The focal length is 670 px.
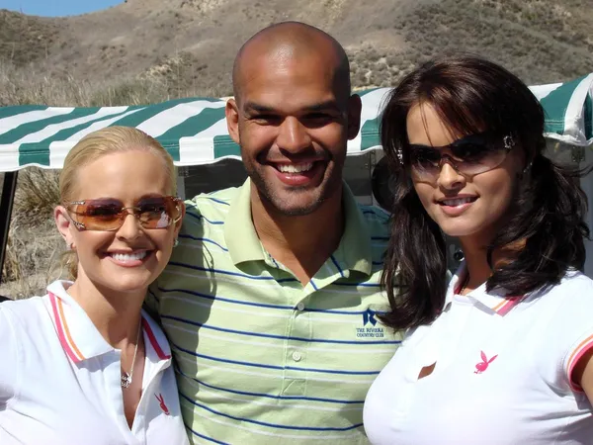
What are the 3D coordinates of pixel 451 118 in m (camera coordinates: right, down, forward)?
(0.44, -0.30, 1.93)

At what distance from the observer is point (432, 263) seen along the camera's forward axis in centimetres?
228

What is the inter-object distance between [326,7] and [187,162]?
43.9 m

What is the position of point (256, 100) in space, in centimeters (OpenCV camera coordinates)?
(-13, -40, 221)

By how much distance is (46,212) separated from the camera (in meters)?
10.0

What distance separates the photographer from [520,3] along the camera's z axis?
35344 mm

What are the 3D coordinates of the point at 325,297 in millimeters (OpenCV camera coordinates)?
(97, 249, 2252)

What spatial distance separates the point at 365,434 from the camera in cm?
228

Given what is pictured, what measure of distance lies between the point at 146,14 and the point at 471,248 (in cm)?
5279

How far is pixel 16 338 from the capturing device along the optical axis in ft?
5.90

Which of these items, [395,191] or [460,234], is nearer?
[460,234]

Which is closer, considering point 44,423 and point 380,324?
point 44,423

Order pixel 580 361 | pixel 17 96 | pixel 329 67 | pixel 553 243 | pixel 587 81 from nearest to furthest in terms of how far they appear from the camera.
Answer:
pixel 580 361 → pixel 553 243 → pixel 329 67 → pixel 587 81 → pixel 17 96

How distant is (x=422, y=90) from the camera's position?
1996 millimetres

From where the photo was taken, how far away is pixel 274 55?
2.21 meters

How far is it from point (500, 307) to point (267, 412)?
0.85 meters

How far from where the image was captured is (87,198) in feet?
6.50

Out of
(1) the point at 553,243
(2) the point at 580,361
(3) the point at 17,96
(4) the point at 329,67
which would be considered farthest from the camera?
(3) the point at 17,96

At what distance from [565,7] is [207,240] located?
3830 centimetres

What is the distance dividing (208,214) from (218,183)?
324cm

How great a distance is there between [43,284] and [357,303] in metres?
6.55

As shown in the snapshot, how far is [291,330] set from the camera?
2189mm
